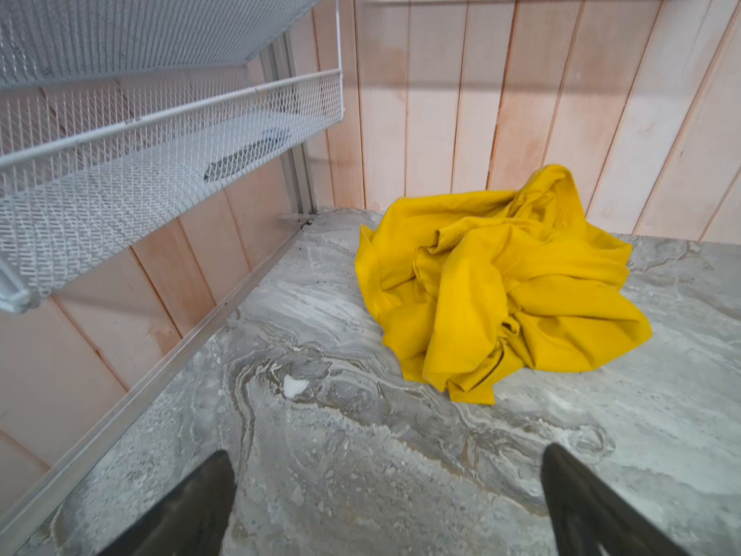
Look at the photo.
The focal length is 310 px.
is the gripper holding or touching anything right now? No, the jaws are open with nothing between them.
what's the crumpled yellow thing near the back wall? a piece of cloth
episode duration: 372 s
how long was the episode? The episode lasted 372 s.
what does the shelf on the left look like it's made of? white metal mesh
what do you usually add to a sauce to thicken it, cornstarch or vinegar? cornstarch
How far laterally do the gripper fingers have to travel to be aligned with the yellow cloth located at (494, 284), in centimeters? Leave out the unit. Count right as positive. 8
